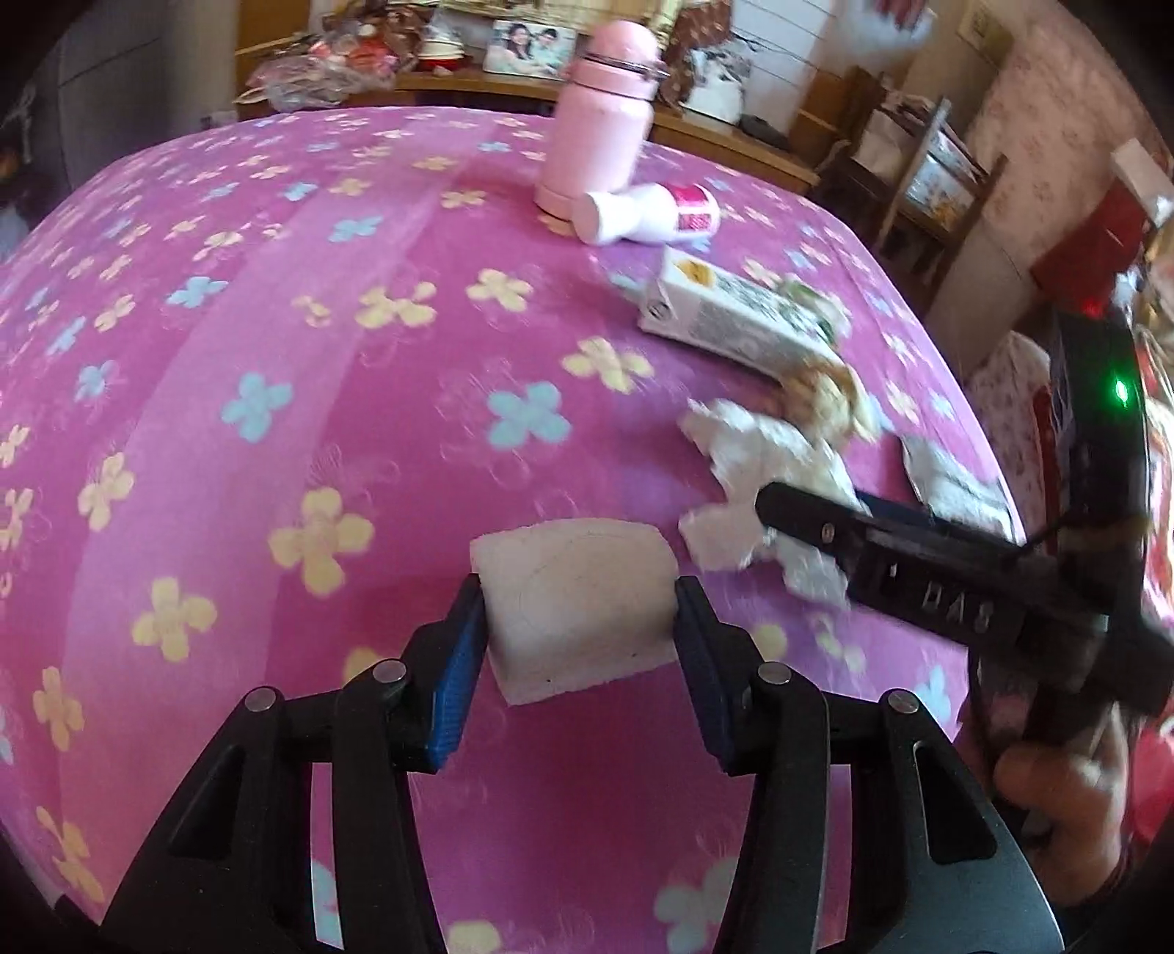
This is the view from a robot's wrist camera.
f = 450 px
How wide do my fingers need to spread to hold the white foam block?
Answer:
4.8 cm
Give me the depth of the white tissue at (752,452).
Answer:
18.4 cm
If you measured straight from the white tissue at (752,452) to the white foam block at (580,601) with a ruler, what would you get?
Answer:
11.5 cm
